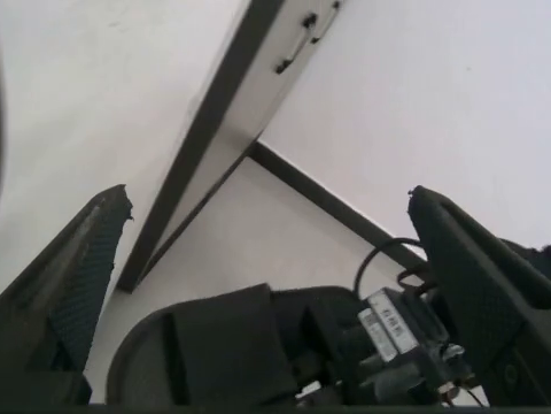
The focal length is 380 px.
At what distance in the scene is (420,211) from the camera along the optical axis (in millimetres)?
128

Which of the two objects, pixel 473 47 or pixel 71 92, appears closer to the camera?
pixel 71 92

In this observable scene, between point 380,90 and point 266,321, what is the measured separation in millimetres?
1127

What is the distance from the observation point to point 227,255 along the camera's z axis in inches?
48.78

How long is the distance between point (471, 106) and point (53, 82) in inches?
49.52

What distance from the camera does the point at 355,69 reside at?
1259mm

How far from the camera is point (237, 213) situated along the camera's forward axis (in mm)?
1380

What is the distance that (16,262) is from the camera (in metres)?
0.249

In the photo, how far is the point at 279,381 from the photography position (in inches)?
10.83

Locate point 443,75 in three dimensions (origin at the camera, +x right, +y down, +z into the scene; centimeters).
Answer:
(50.9, -40.2, 118.8)

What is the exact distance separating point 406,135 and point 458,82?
0.704ft

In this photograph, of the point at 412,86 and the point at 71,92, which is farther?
the point at 412,86

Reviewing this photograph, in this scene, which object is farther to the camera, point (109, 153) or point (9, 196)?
point (109, 153)

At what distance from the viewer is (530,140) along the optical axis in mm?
1201

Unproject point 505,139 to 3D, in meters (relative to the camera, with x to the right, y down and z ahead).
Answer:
(0.709, -0.208, 1.220)

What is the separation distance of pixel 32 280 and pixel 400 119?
132.5 cm

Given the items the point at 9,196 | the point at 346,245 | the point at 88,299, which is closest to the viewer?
the point at 88,299

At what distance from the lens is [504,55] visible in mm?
1118

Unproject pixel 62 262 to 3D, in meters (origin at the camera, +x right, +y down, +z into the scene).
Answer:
(-0.060, 0.016, 0.099)

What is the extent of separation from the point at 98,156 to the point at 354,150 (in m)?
1.182

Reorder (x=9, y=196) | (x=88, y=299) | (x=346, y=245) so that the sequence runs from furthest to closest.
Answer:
(x=346, y=245) → (x=9, y=196) → (x=88, y=299)

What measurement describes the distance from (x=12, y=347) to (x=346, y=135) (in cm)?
136.4

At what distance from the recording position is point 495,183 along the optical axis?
4.231 feet
